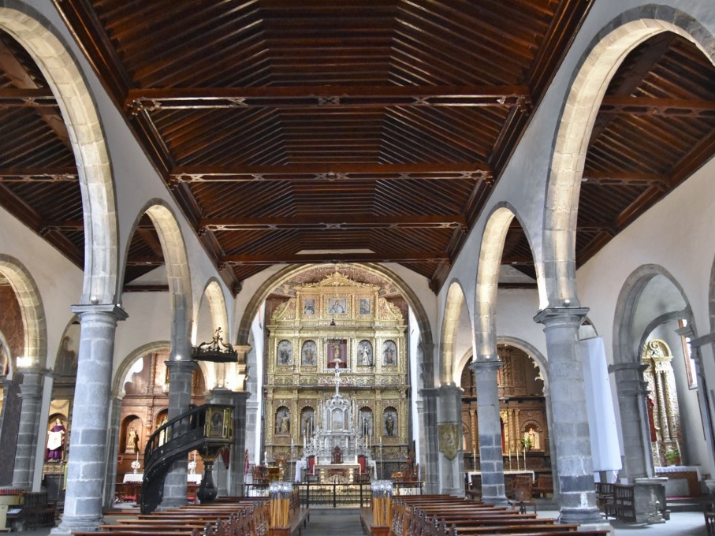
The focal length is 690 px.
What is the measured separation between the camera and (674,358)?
20.0 m

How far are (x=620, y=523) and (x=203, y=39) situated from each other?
36.1ft

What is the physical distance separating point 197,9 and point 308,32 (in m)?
1.47

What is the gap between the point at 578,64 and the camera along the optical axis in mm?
7689

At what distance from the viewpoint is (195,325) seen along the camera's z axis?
13.8m

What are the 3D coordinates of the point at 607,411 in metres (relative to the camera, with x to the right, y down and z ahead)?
(4.94, 2.84, 13.53)

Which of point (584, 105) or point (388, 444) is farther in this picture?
point (388, 444)

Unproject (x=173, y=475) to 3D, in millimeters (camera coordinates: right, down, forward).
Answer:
(-3443, 3895, 12961)

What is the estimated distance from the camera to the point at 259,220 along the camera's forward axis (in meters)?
13.9

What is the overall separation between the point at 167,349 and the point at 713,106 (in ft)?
52.0

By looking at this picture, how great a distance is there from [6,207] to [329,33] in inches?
277

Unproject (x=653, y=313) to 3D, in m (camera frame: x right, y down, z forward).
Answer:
(6.67, 1.02, 15.43)

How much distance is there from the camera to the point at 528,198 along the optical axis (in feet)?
32.3

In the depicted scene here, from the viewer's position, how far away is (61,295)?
48.6 ft

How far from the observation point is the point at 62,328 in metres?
14.9

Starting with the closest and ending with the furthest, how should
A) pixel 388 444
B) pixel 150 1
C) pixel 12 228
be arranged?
pixel 150 1, pixel 12 228, pixel 388 444

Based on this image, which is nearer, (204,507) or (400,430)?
(204,507)

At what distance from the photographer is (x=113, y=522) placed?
14362 mm

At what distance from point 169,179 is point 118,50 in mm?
3249

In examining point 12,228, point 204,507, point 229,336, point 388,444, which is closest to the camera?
point 204,507

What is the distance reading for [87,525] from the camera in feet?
27.0

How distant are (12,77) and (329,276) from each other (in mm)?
19263
